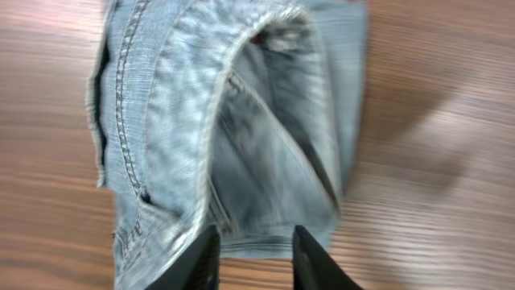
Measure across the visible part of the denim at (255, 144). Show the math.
Physical span ≈ 25.8 cm
Edge pixels: (95, 144), (355, 144)
Span in the image = 355 - 95 = 260 px
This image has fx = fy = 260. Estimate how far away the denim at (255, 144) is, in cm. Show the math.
Depth = focal length * physical span / span in the image = 260 * 25.8 / 260 = 25.8 cm
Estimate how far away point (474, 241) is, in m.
0.300
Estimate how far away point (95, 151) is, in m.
0.254
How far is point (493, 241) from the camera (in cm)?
30.2
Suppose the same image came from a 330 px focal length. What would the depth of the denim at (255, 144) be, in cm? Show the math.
Depth = focal length * physical span / span in the image = 330 * 25.8 / 260 = 32.7 cm
